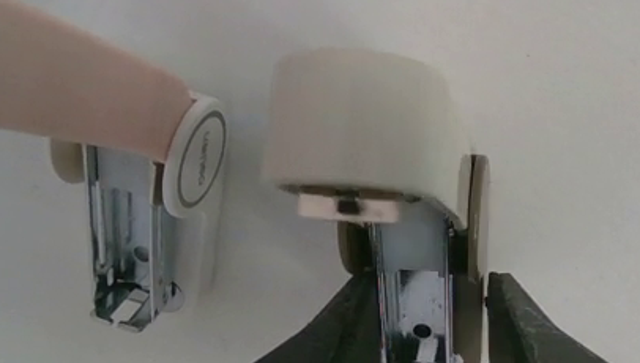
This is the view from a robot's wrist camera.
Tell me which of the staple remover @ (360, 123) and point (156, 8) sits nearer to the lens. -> the staple remover @ (360, 123)
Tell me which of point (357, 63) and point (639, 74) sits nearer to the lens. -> point (357, 63)
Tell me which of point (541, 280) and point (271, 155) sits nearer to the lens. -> point (271, 155)
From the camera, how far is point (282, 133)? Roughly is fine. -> 107 mm
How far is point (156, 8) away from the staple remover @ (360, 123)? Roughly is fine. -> 69 mm
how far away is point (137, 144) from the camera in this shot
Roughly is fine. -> 126 mm
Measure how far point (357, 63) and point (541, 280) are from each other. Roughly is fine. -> 76 mm
